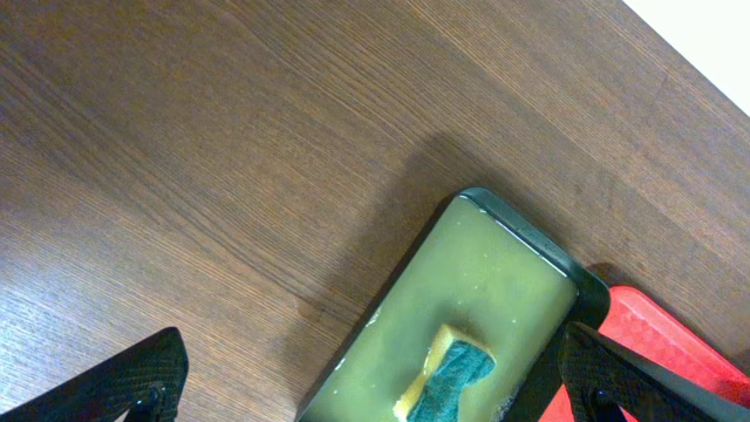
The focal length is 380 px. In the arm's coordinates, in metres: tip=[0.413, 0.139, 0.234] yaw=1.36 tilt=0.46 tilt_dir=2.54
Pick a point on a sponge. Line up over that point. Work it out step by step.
Sponge: at (459, 362)
Going straight down, the gripper lands at: (323, 242)
Offset right in the picture ≈ 0.118 m
Offset up in the picture ≈ -0.106 m
Picture right, in the arm's axes = (cos(yaw), sin(yaw)) = (cos(1.36), sin(1.36)) = (0.209, 0.978)
Picture up, in the arm's axes = (-sin(yaw), cos(yaw)) = (-0.978, 0.209)
Move = offset right · picture right + offset up · picture up = 0.118 · (0.209, 0.978) + (-0.106) · (-0.978, 0.209) = (0.128, 0.093) m
Goal = tip + move = (0.413, 0.139) + (0.128, 0.093) = (0.541, 0.232) m
Distance to move = √(0.128² + 0.093²) = 0.158 m
Already lined up (within 0.02 m)? 0.158 ≥ 0.02, so no
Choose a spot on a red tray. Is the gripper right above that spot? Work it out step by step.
Red tray: at (639, 324)
Going straight down, the gripper lands at: (323, 242)
Offset right in the picture ≈ 0.330 m
Offset up in the picture ≈ -0.092 m
Picture right, in the arm's axes = (cos(yaw), sin(yaw)) = (cos(1.36), sin(1.36)) = (0.209, 0.978)
Picture up, in the arm's axes = (-sin(yaw), cos(yaw)) = (-0.978, 0.209)
Move = offset right · picture right + offset up · picture up = 0.330 · (0.209, 0.978) + (-0.092) · (-0.978, 0.209) = (0.159, 0.304) m
Goal = tip + move = (0.413, 0.139) + (0.159, 0.304) = (0.572, 0.443) m
Distance to move = √(0.159² + 0.304²) = 0.343 m
Lined up (within 0.02 m)? 0.343 ≥ 0.02, so no
